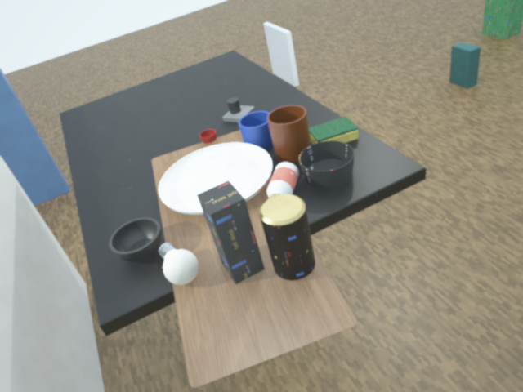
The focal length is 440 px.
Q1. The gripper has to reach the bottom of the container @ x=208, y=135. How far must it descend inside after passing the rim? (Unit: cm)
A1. 1.3cm

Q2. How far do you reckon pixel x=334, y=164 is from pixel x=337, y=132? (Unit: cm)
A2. 8.7cm

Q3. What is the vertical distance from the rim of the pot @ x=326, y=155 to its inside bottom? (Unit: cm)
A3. 4.0cm

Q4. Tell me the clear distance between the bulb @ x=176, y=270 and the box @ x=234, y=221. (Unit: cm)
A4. 3.5cm

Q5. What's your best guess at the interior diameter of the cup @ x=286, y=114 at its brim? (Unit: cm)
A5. 7.4cm

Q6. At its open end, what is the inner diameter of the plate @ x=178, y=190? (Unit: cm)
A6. 23.5cm

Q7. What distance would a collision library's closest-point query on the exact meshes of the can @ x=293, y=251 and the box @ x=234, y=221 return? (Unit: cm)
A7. 1.5cm

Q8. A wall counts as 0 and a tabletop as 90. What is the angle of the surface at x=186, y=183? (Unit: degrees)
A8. 90°

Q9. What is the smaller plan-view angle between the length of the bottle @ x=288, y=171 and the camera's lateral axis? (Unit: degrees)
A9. 74°

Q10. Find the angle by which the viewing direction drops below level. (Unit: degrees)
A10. 37°

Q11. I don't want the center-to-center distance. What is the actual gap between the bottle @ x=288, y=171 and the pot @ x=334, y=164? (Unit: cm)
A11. 0.7cm

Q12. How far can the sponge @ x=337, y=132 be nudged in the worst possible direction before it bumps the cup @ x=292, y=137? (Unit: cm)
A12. 0.8cm

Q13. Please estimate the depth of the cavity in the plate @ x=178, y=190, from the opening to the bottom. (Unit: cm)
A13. 1.9cm

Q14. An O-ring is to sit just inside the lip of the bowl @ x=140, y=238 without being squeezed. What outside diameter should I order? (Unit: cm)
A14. 8.2cm

